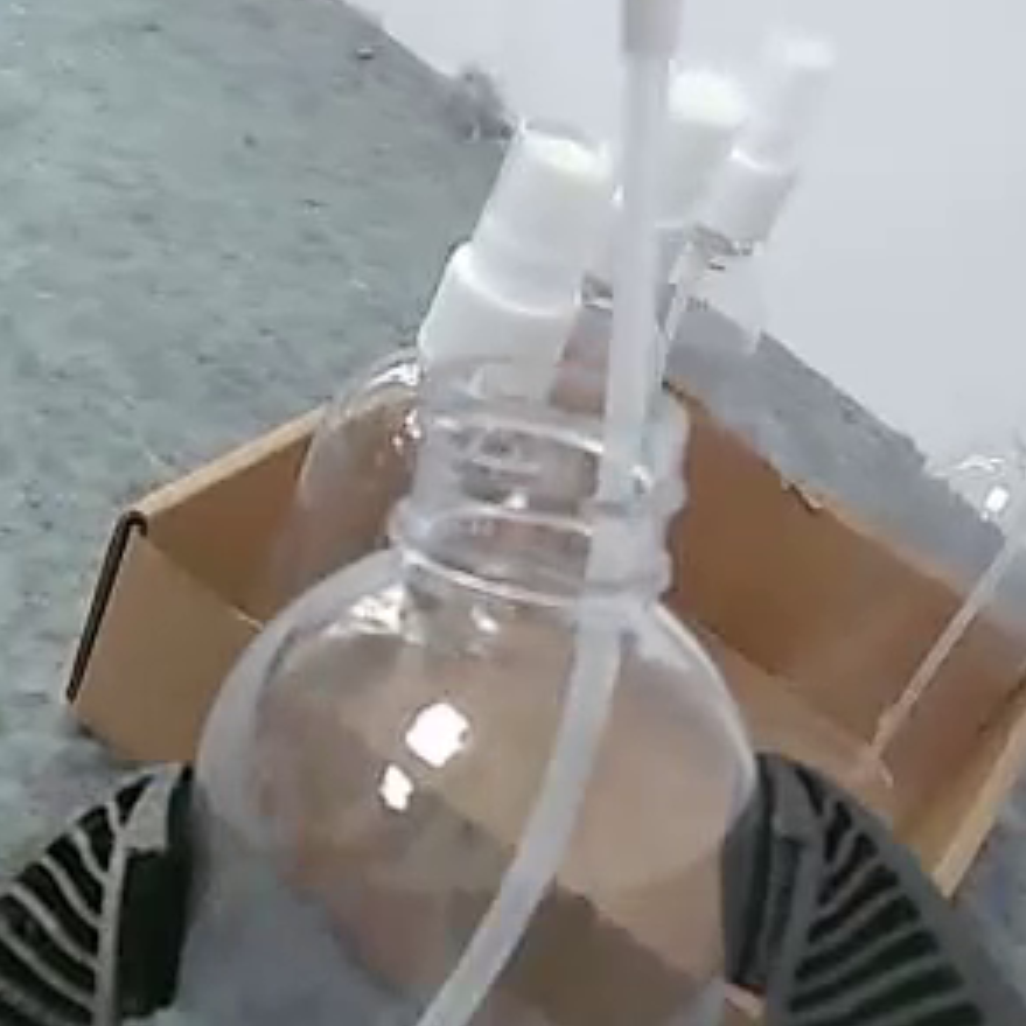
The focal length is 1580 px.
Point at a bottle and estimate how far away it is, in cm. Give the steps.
Position in the image: (379, 740)
Endpoints: (195, 821), (724, 905)
Span in pixels = √((724 − 195)² + (905 − 821)²) = 536 px
Real span ≈ 4.2 cm
Depth = focal length × real span ÷ span in pixels = 1580 × 4.2 ÷ 536 = 12.4 cm
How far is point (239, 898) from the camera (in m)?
0.124
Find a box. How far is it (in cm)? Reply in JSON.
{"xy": [190, 541], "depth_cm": 29.1}
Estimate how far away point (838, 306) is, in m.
0.543
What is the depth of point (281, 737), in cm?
12.6
